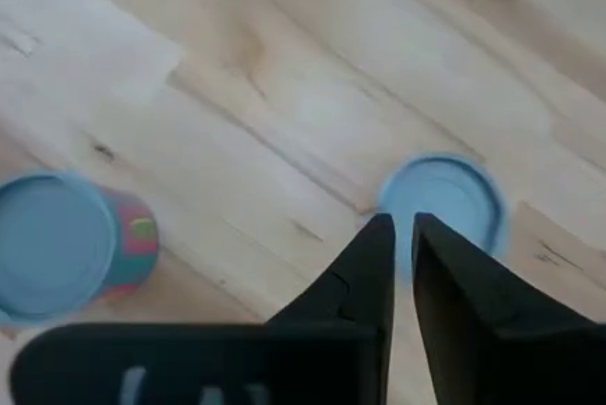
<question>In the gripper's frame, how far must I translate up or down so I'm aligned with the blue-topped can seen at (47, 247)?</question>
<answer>down by 0.044 meters</answer>
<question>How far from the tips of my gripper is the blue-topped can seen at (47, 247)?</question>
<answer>roughly 0.160 meters</answer>
